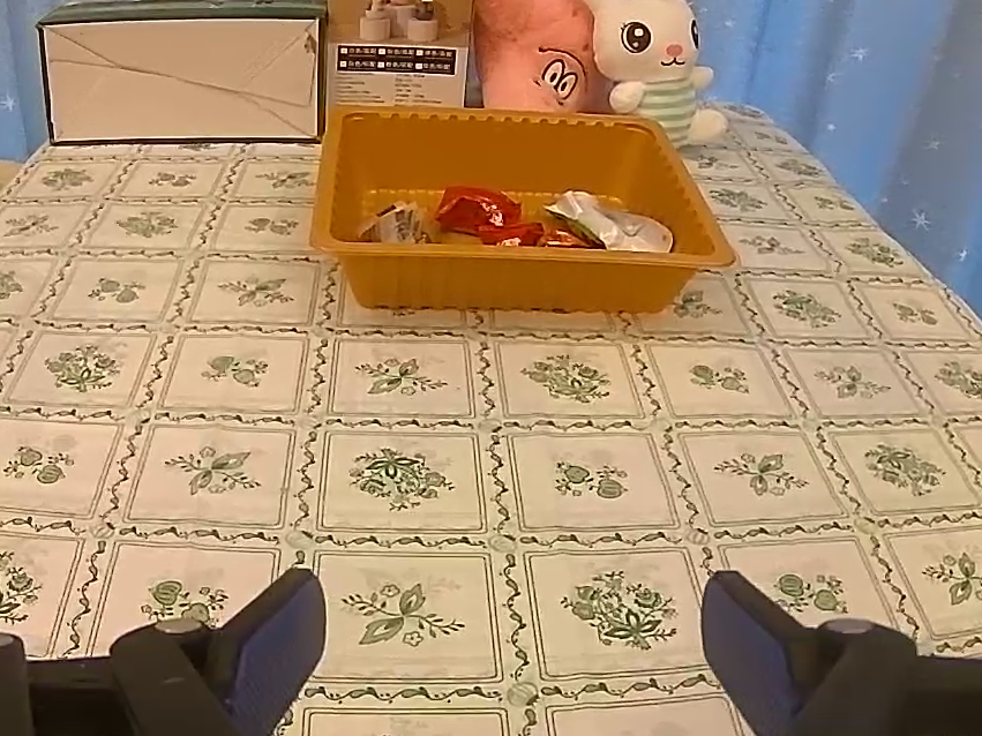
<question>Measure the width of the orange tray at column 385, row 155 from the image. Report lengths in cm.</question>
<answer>I'd put it at 27.3 centimetres.</answer>
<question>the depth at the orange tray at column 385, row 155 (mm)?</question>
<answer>It's 674 millimetres away.</answer>
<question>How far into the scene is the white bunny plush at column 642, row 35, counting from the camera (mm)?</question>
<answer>About 752 millimetres.</answer>
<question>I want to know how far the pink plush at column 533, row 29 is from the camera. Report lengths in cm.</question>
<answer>Around 77.5 centimetres.</answer>
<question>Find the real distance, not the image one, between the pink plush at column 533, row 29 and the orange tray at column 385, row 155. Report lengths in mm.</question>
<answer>That's roughly 219 millimetres.</answer>
